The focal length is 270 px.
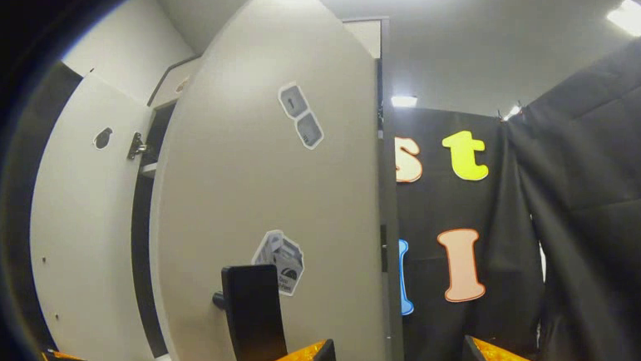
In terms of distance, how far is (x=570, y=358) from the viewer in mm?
364

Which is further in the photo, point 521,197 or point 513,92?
point 513,92

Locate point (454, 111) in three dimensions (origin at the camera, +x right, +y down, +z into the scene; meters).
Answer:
(0.667, -0.448, 1.249)

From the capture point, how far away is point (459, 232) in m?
0.898

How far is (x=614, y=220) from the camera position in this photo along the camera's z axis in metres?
0.371

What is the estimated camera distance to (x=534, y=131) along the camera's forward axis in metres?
0.855

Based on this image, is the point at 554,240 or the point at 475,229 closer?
the point at 554,240

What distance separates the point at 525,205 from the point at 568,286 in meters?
0.443

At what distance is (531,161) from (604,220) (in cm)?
50.4

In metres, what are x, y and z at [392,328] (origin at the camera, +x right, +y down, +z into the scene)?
(0.075, 0.191, 0.254)

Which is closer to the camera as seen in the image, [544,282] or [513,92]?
[544,282]

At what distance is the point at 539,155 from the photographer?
0.801 metres

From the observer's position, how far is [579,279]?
463 mm

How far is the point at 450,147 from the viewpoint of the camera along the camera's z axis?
1.093 metres

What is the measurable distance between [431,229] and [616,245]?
2.183 ft

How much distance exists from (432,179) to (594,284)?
30.04 inches

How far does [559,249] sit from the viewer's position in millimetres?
596

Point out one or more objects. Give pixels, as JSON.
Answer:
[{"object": "door stickers", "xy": [288, 261]}]
